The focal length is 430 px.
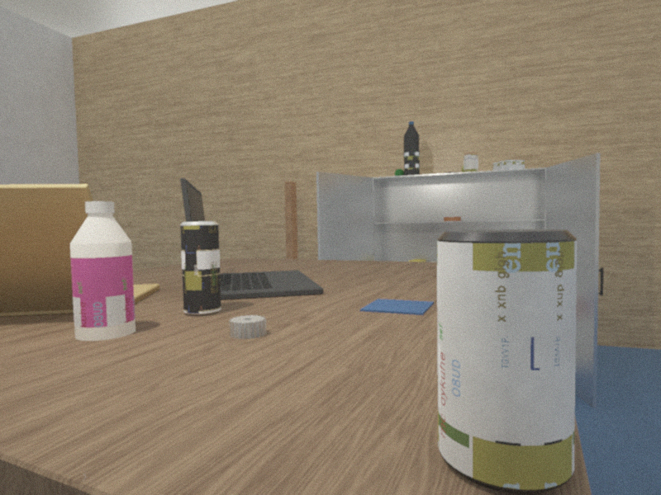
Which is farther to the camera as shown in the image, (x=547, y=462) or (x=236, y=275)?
(x=236, y=275)

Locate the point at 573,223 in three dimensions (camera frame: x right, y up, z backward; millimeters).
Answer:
(1057, 102, -1850)

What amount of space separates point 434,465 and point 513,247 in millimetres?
122

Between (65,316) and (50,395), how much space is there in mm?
342

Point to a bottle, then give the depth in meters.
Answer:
(102, 276), 0.482 meters

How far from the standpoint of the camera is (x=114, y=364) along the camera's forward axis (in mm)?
399

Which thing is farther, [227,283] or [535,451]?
[227,283]

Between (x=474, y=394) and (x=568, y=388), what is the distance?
43 mm

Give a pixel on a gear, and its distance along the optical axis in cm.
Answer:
(247,327), 47.8 cm

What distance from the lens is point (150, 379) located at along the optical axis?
0.356 metres

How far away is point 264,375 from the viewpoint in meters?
0.360

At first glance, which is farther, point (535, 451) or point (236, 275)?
point (236, 275)

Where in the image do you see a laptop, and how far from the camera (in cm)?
[249, 280], 88.7 cm

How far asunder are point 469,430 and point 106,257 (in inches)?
17.05

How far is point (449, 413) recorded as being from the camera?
0.702 ft

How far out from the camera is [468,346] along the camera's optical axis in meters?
0.201

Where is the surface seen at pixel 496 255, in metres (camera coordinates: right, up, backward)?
(0.074, -0.004, -0.191)

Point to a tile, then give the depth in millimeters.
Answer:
(398, 307), 626 millimeters

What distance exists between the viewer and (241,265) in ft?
4.505

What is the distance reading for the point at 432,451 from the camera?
0.236 m

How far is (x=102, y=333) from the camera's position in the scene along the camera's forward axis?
48.5cm
